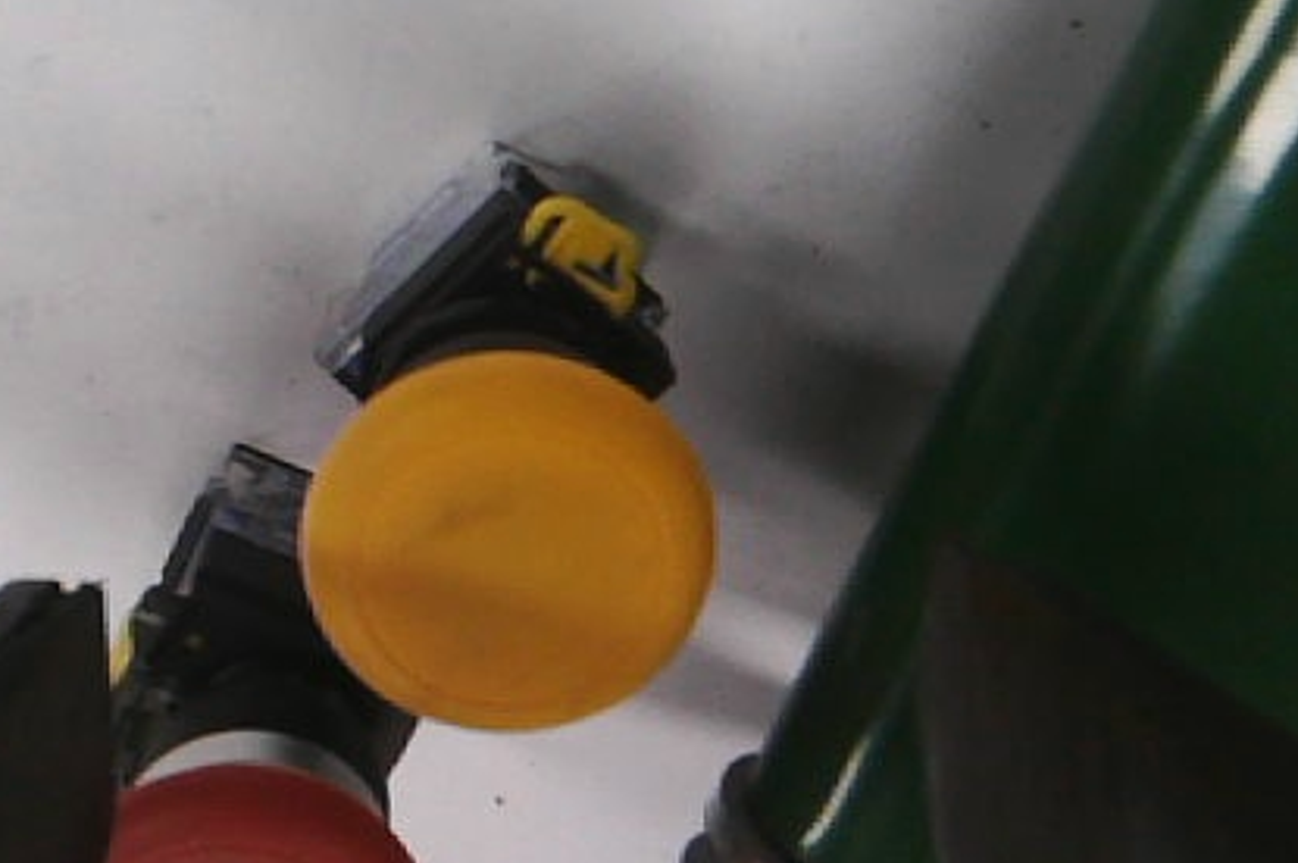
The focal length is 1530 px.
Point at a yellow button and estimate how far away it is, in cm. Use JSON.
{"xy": [505, 517], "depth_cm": 13.9}
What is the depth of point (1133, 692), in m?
0.09
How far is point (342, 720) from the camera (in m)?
0.17
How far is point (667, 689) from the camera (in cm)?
23.5
